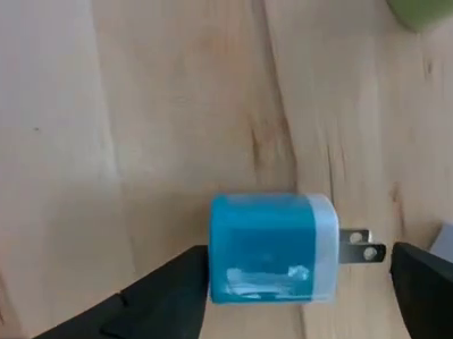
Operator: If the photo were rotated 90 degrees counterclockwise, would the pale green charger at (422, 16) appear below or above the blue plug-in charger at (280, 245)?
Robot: Above
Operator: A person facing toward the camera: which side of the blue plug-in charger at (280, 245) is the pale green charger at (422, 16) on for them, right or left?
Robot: Left
